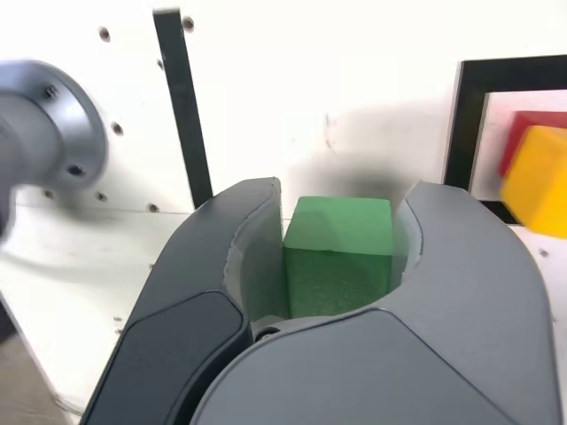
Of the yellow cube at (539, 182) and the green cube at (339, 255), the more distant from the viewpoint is the yellow cube.
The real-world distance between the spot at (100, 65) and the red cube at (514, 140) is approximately 28.3 centimeters.
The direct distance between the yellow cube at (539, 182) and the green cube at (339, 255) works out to 10.7 centimeters.
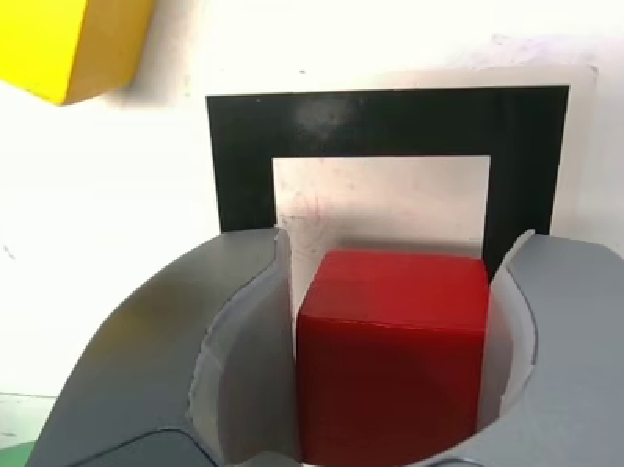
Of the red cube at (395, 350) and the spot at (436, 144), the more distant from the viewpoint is the spot at (436, 144).
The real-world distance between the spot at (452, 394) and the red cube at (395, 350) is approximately 1.4 centimeters.
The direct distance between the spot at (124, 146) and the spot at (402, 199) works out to 8.5 centimeters.
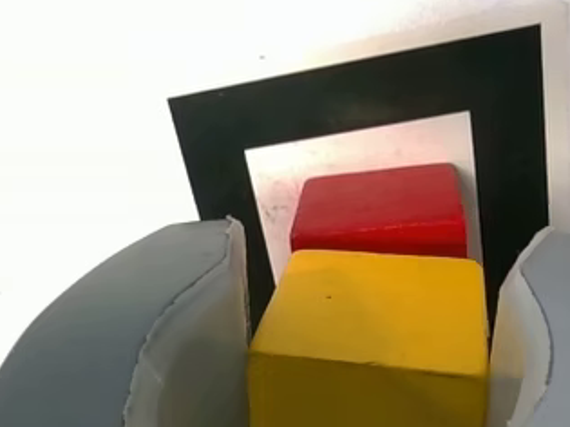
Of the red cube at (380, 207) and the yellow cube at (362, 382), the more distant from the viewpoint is the red cube.
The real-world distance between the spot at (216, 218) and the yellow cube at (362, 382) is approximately 10.2 centimeters.
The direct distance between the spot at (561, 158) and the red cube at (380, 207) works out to 5.4 centimeters.
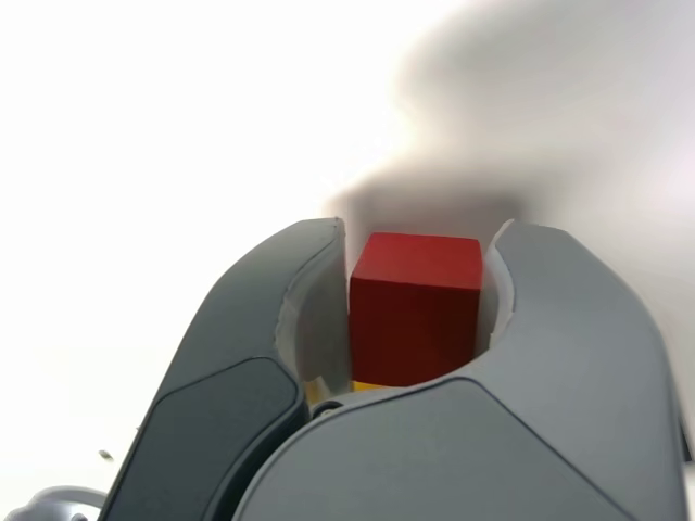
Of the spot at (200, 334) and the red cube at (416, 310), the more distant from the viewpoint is the red cube at (416, 310).
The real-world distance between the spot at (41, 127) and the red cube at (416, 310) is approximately 17.2 centimeters.
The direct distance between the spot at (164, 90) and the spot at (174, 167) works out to 3.1 centimeters.
